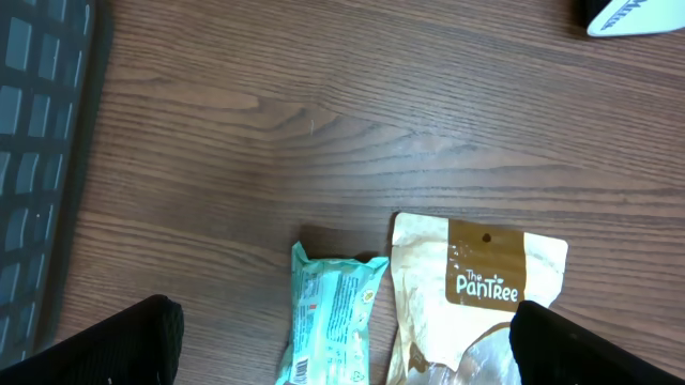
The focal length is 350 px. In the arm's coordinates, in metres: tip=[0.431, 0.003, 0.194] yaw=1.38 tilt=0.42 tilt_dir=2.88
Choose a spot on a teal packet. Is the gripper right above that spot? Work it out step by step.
Teal packet: pixel (333, 310)
Going straight down, the gripper lands at: (334, 224)
Error right in the picture: about 0.000 m
Error up in the picture: about -0.065 m
Picture right, in the arm's axes = (cos(yaw), sin(yaw)) = (cos(1.38), sin(1.38)) = (0.190, 0.982)
Picture up, in the arm's axes = (-sin(yaw), cos(yaw)) = (-0.982, 0.190)
Move = error right * picture right + error up * picture up = 0.000 * (0.190, 0.982) + (-0.065) * (-0.982, 0.190) = (0.064, -0.012) m
Target = tip + move = (0.431, 0.003) + (0.064, -0.012) = (0.495, -0.009) m
Distance to move = sqrt(0.064^2 + (-0.012)^2) = 0.065 m
Lined up (within 0.02 m)? 0.065 >= 0.02, so no
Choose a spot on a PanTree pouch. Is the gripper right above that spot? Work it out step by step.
PanTree pouch: pixel (483, 289)
Going straight down, the gripper lands at: (334, 224)
Error right in the picture: about 0.117 m
Error up in the picture: about -0.047 m
Picture right, in the arm's axes = (cos(yaw), sin(yaw)) = (cos(1.38), sin(1.38)) = (0.190, 0.982)
Picture up, in the arm's axes = (-sin(yaw), cos(yaw)) = (-0.982, 0.190)
Move = error right * picture right + error up * picture up = 0.117 * (0.190, 0.982) + (-0.047) * (-0.982, 0.190) = (0.068, 0.106) m
Target = tip + move = (0.431, 0.003) + (0.068, 0.106) = (0.499, 0.109) m
Distance to move = sqrt(0.068^2 + 0.106^2) = 0.126 m
Lined up (within 0.02 m)? 0.126 >= 0.02, so no
